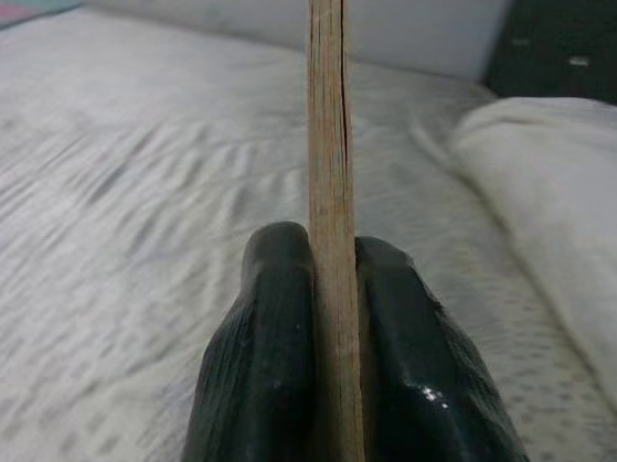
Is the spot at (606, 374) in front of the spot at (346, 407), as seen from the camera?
nope

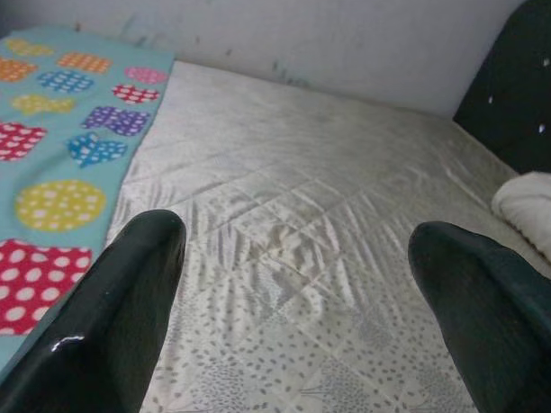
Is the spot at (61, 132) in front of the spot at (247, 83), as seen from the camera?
yep

